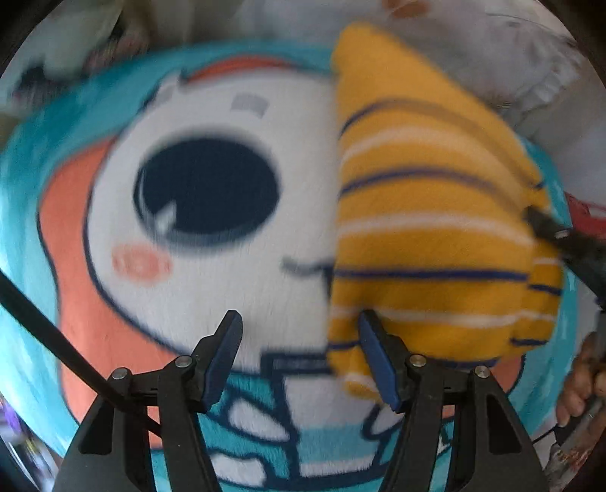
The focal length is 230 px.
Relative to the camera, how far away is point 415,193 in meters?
0.089

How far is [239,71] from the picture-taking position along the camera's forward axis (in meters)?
0.164

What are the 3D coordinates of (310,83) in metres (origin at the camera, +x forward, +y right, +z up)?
(0.167, 0.008, 0.151)

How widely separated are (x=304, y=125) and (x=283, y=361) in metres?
0.157

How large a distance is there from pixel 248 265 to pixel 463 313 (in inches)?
4.34

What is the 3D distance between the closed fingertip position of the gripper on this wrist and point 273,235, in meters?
0.047

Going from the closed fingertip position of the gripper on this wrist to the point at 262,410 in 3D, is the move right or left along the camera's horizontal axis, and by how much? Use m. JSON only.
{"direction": "left", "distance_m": 0.021}

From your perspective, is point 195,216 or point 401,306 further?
point 195,216

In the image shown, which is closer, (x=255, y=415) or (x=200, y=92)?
(x=255, y=415)

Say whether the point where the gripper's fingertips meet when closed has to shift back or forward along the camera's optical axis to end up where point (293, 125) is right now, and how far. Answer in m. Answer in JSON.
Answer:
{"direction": "forward", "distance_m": 0.021}

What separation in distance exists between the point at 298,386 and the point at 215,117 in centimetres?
19.2

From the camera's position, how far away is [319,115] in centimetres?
15.7

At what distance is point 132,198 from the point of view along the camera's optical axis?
0.413ft

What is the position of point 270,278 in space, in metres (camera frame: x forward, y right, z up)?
(0.125, -0.017, -0.013)

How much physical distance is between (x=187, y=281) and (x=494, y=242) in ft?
0.512

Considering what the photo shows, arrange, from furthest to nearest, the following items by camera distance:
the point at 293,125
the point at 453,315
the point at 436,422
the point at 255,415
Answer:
the point at 293,125 > the point at 255,415 > the point at 453,315 > the point at 436,422

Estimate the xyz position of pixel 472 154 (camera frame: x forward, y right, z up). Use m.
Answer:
(0.085, 0.086, 0.049)

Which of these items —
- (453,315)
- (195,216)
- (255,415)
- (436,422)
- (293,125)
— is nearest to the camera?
(436,422)

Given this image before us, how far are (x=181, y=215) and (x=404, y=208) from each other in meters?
0.122

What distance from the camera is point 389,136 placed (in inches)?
3.89

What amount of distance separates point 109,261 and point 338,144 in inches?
6.98

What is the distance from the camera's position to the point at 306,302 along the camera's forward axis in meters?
0.125

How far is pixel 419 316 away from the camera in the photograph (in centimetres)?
9.0

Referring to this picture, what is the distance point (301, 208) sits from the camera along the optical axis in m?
0.137

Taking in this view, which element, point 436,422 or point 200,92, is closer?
point 436,422

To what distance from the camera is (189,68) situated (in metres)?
0.162

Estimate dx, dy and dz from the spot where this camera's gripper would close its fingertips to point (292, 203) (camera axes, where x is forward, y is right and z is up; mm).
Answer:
(6, -5, 65)
